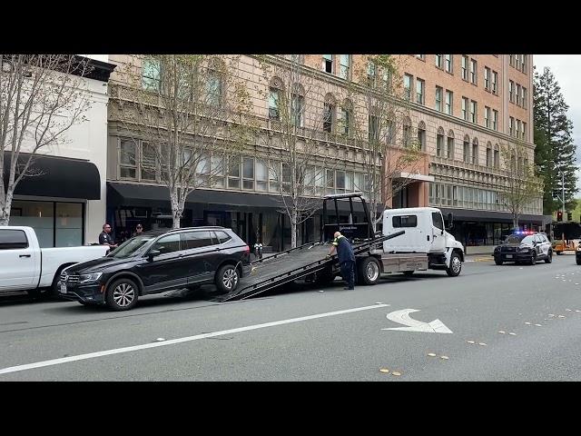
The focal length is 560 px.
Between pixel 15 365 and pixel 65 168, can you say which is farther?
pixel 65 168

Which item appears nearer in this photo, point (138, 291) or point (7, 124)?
point (138, 291)

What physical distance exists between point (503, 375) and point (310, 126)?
2272 centimetres

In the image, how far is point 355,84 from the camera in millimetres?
27922

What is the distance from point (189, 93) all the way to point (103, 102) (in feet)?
12.1

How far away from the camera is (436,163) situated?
133 ft

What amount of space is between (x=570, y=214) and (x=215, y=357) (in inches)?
1933

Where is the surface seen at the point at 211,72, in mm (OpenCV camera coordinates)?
(-2826, -5243, 20031)

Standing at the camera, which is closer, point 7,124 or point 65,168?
point 7,124

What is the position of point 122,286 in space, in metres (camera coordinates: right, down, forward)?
(-3.58, 1.46, 11.82)

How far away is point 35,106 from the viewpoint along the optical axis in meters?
17.9

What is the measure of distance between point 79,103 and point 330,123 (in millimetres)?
14706

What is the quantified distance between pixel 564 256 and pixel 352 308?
106 feet

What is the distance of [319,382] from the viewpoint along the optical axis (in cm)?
610

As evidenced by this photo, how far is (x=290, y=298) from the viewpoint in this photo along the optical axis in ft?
45.1

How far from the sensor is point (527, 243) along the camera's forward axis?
1123 inches

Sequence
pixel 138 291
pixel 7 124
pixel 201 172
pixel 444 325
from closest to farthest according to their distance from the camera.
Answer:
pixel 444 325
pixel 138 291
pixel 7 124
pixel 201 172

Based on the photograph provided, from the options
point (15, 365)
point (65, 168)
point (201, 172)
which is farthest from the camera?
point (201, 172)

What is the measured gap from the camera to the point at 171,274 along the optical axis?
41.3 feet

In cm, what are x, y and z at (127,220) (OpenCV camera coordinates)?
(-632, 9, 2158)

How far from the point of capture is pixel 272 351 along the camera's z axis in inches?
302

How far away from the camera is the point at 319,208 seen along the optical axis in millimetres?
28047

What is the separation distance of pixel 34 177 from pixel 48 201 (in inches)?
71.7
